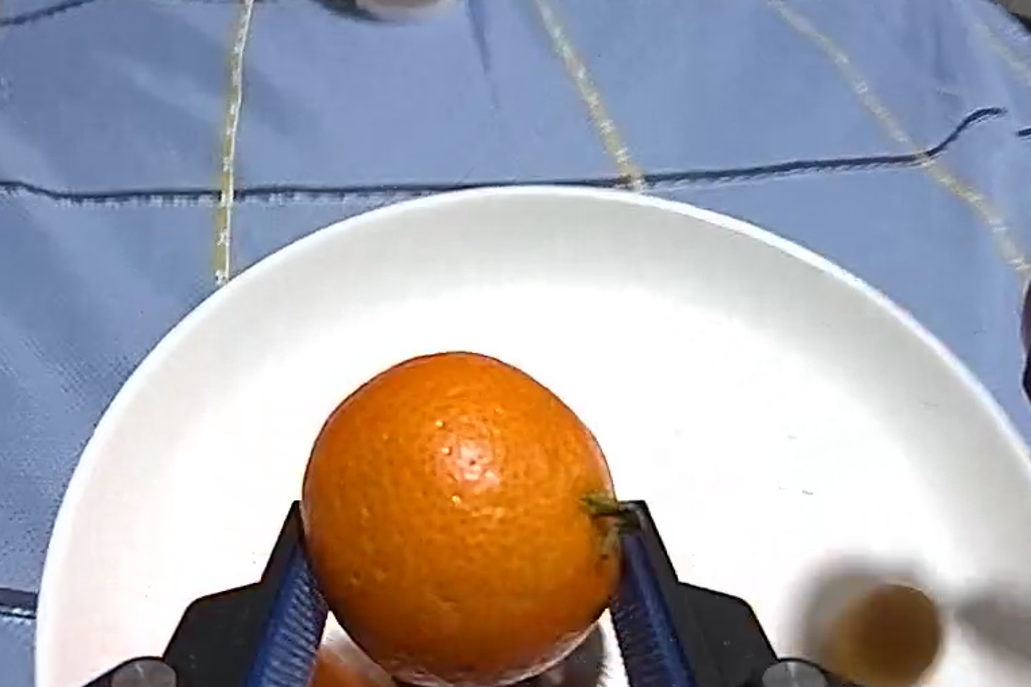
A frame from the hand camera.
width of the large orange located at column 459, row 494 (centimetres)? Tell me briefly.

Best guess: 3.9 cm.

